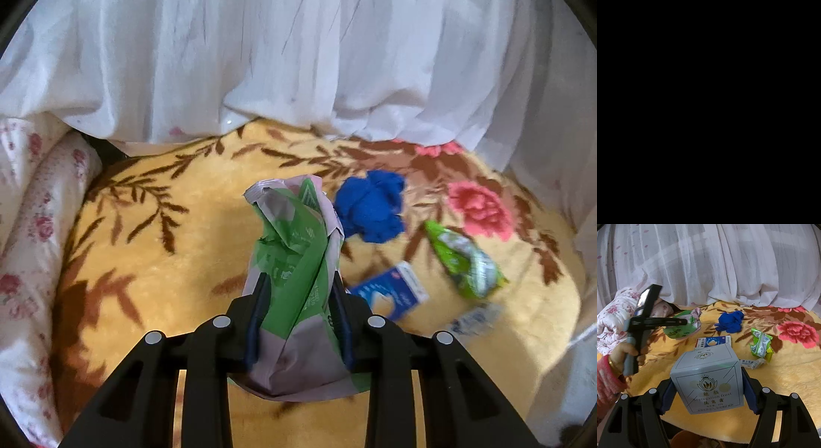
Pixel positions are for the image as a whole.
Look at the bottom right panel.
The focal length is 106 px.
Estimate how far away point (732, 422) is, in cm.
14.8
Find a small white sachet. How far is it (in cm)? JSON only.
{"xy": [753, 362], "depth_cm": 24.1}
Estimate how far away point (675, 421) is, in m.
0.183
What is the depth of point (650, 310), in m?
0.191
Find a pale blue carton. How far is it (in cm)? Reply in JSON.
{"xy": [709, 379], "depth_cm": 8.9}
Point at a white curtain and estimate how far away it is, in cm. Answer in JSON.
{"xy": [717, 267], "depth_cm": 45.6}
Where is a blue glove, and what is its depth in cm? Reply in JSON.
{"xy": [730, 321], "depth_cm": 37.4}
